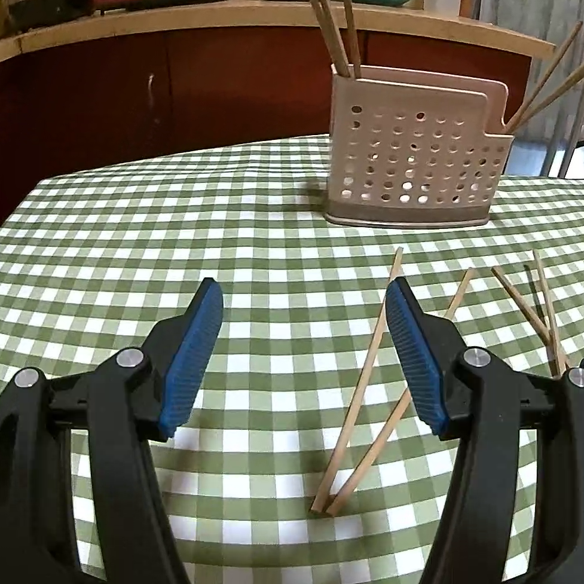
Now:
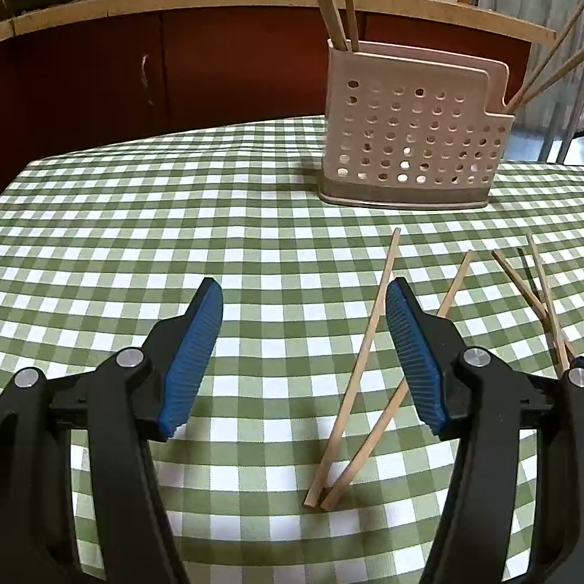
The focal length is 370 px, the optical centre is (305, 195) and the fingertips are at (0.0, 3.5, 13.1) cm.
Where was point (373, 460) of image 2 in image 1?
[376, 468]
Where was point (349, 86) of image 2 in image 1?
[352, 111]
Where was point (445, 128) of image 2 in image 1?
[445, 150]
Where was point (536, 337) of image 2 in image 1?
[534, 350]
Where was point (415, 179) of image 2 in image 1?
[417, 199]
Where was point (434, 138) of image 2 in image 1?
[435, 159]
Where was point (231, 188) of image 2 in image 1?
[238, 209]
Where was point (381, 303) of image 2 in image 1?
[384, 320]
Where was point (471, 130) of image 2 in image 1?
[471, 150]
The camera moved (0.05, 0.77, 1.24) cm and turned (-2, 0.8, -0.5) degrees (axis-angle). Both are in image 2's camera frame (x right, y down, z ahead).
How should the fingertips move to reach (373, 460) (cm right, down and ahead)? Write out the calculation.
In image 1: (376, 468)
Lens distortion: too large to triangulate
Depth by eye ≈ 15.7 cm
Right of the camera ≈ 3.6 cm
Down from the camera ≈ 14.1 cm
From the fingertips = (right, down, depth) − fingertips = (3.6, 14.1, 15.7) − (0.0, 3.5, 13.1) = (3.6, 10.6, 2.6) cm
Is that point where the fingertips would close? no
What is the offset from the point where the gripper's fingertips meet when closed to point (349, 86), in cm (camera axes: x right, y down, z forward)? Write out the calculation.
In image 1: (352, 111)
Lens distortion: too large to triangulate
Depth by eye ≈ 29.3 cm
Right of the camera ≈ 3.6 cm
Down from the camera ≈ -9.0 cm
From the fingertips = (right, down, depth) − fingertips = (3.6, -9.0, 29.3) − (0.0, 3.5, 13.1) = (3.6, -12.5, 16.2) cm
Is that point where the fingertips would close? no
